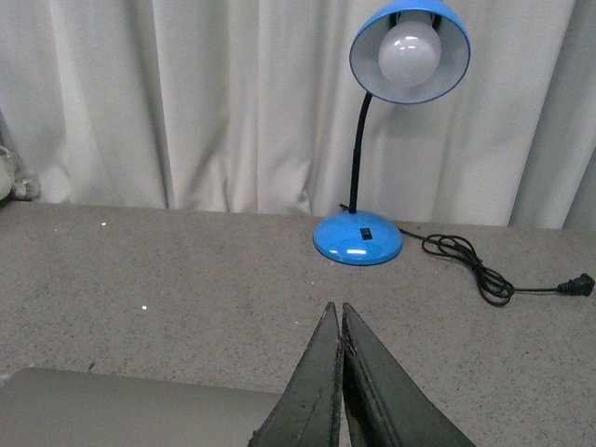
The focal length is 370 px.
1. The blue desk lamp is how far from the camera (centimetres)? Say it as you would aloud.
thirty-five centimetres
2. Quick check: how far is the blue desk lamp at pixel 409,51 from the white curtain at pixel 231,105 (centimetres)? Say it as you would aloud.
thirty-six centimetres
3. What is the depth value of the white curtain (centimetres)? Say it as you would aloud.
sixty-three centimetres
